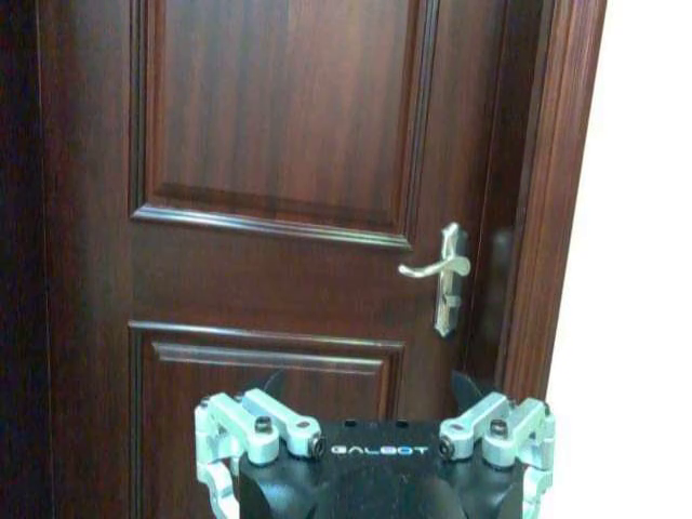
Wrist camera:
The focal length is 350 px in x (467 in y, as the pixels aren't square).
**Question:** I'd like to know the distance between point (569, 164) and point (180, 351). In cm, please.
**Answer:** 68.0 centimetres

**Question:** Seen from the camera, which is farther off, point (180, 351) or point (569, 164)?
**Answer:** point (180, 351)

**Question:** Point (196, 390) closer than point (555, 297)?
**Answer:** no

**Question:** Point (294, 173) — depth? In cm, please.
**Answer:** 61.2 centimetres

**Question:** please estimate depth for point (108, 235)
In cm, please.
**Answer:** 59.5 centimetres

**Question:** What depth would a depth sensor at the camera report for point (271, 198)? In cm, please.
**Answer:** 61.3 centimetres

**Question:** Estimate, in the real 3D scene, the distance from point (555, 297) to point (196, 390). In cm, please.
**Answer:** 62.0 centimetres

